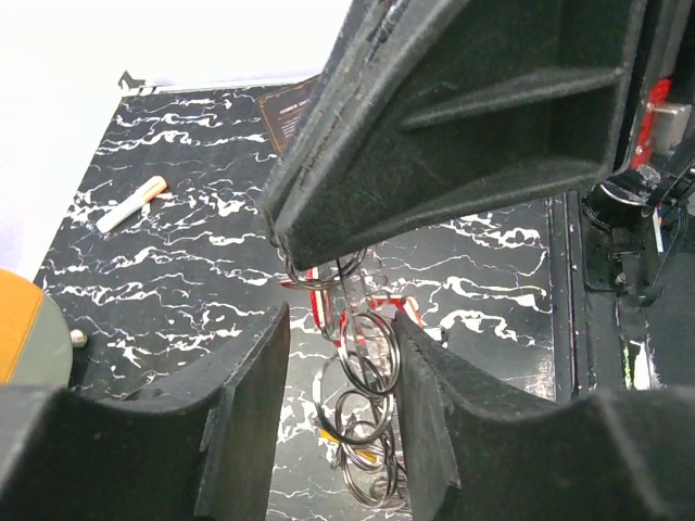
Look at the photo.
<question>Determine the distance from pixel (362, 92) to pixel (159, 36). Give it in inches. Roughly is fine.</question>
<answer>31 inches</answer>
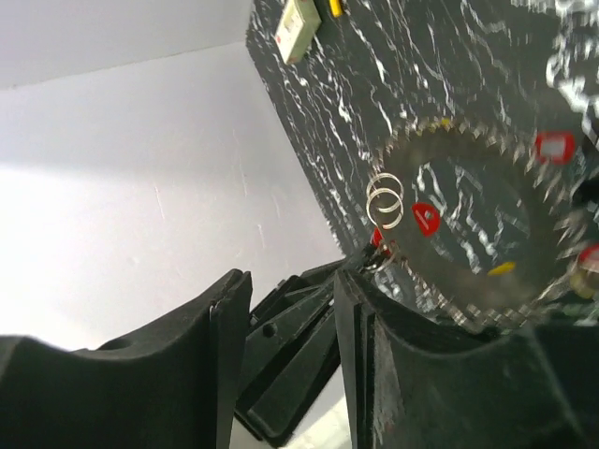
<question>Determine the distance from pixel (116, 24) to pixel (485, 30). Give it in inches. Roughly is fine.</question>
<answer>27 inches</answer>
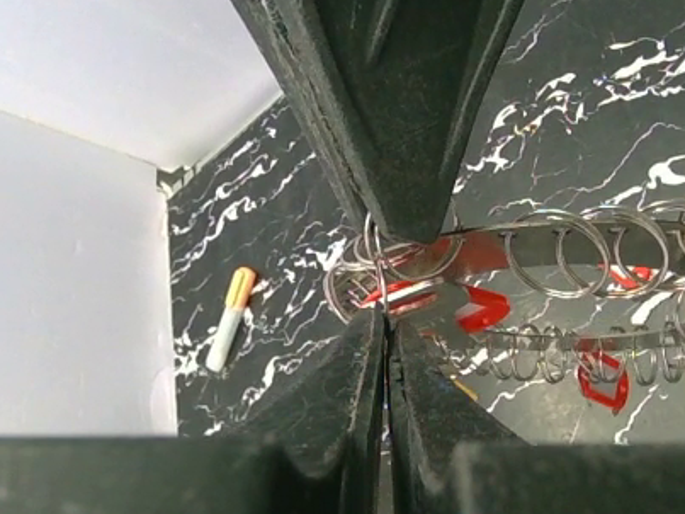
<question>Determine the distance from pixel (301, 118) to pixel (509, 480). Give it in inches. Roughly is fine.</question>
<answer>5 inches</answer>
